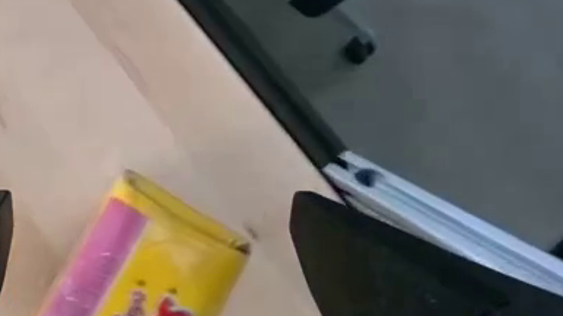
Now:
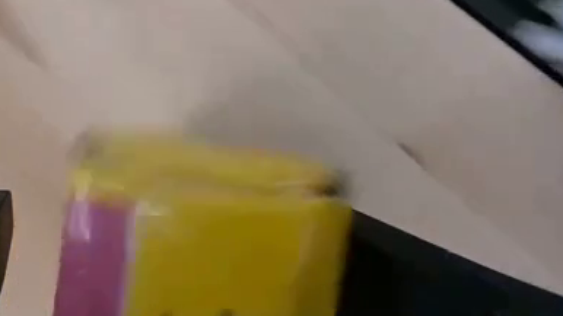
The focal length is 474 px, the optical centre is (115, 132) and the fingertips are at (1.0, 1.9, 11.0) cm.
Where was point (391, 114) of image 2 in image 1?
[244, 205]
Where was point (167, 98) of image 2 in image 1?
[93, 165]
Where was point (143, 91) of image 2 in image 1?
[76, 157]
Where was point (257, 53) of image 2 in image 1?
[162, 146]
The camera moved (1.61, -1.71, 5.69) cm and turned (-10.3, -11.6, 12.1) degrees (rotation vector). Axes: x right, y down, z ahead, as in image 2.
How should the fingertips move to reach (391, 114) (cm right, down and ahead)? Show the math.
Same point in image 1: (244, 205)
Lens distortion: small, but the parallax is too slight for a reliable depth
Estimated depth ≈ 18.0 cm
Right of the camera = (x − centre x) × depth / focal length = (391 − 115) × 18.0 / 474 = 10.5 cm
Down from the camera = (y − centre y) × depth / focal length = (114 − 132) × 18.0 / 474 = -0.7 cm
From the fingertips = (right, down, depth) − fingertips = (10.5, -0.7, 18.0) − (1.0, 1.9, 11.0) = (9.5, -2.6, 7.0) cm
Between the fingers? no
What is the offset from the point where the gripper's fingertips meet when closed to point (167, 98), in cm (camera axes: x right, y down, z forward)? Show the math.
Same point in image 1: (93, 165)
Lens distortion: small
Without the rotation = (93, 165) rotated by (10.3, 11.6, -12.1) degrees = (188, 73)
Disparity in y = 73 − 98 = -25 px
Pixels from centre = 73 − 132 = -59 px
Depth = (focal length × move down − pixels from centre × move ahead) / disparity = (474 × (-1.71) − (-59) × 5.69) / (-25) = (-810.54 − (-335.71)) / (-25) = -474.83 / (-25) = 19.0 cm
Right of the camera = (x − centre x) × depth / focal length = (167 − 115) × 19.0 / 474 = 2.1 cm
Down from the camera = (y − centre y) × depth / focal length = (98 − 132) × 19.0 / 474 = -1.4 cm
From the fingertips = (right, down, depth) − fingertips = (2.1, -1.4, 19.0) − (1.0, 1.9, 11.0) = (1.1, -3.3, 8.0) cm
Between the fingers? no
